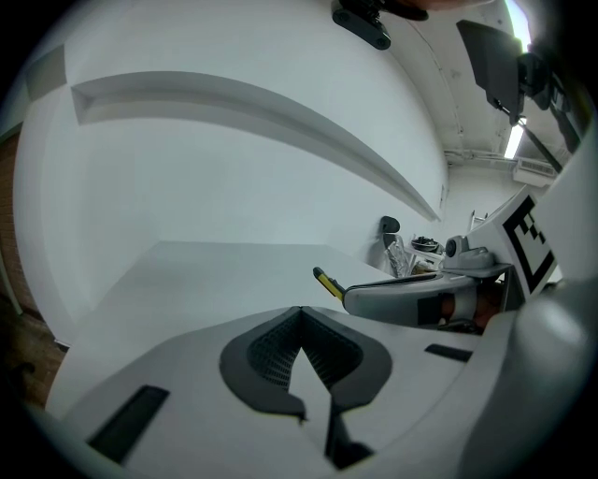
Of the two, pixel 244,297 and pixel 314,216, which is closest to the camera?
pixel 244,297
Is it pixel 404,274 or pixel 187,254 that's closer to the camera?
pixel 187,254
What's the camera's distance to pixel 257,181, in mm? No need to be exact.
637 millimeters
Tell me how far into the scene pixel 426,243 sits, measured from the camera. (Unit: mm) No need to be exact.
1483 millimeters
Depth to pixel 420,185, please. (Unit: mm) No need to be exact.
1334 millimeters
